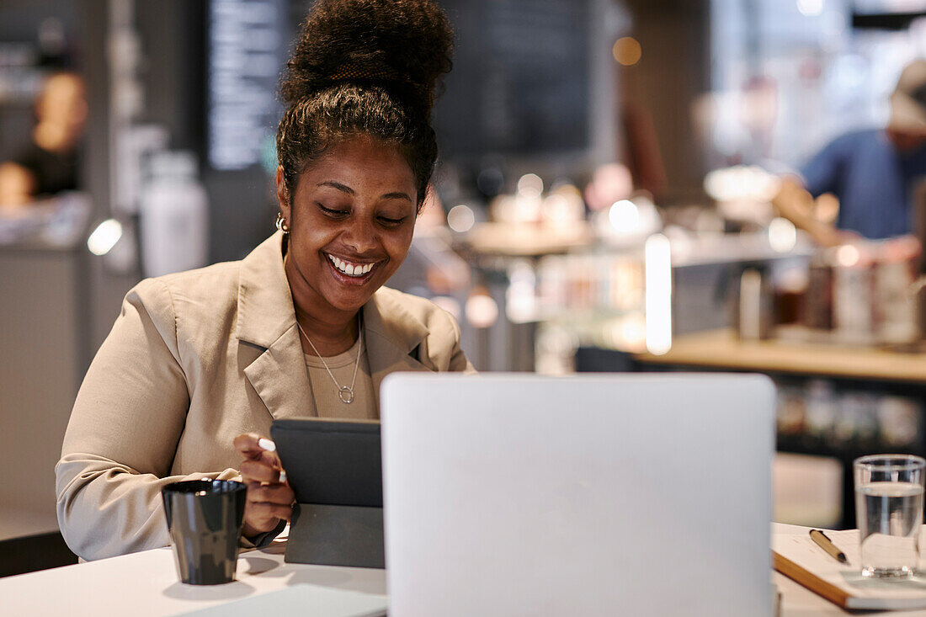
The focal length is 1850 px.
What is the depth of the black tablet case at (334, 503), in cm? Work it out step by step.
Opposite edges: (328, 420), (328, 566)
True size ≈ 15.2 cm
Size in pixels = 566 - 420 = 146 px
Depth = focal length × true size / size in pixels = 1850 × 15.2 / 146 = 192.6 cm
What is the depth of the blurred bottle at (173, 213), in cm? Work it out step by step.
Opposite edges: (169, 150), (175, 272)
True size ≈ 35.2 cm
Size in pixels = √((175 - 169)² + (272 - 150)²) = 122 px
Depth = focal length × true size / size in pixels = 1850 × 35.2 / 122 = 533.8 cm
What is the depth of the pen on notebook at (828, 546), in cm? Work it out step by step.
Opposite edges: (811, 529), (845, 563)
True size ≈ 5.2 cm
Size in pixels = √((845 - 811)² + (563 - 529)²) = 48 px
Depth = focal length × true size / size in pixels = 1850 × 5.2 / 48 = 200.4 cm
